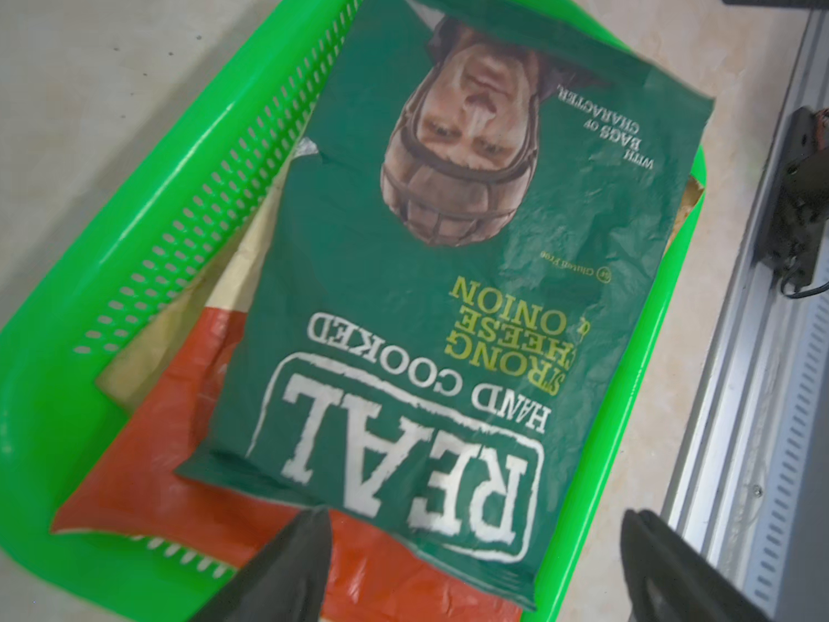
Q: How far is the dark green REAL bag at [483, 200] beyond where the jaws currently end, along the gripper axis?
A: 119 mm
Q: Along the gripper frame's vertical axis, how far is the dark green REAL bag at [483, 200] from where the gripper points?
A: 51 mm up
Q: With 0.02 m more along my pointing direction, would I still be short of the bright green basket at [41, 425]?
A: yes
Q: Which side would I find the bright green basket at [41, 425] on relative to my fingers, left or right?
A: left
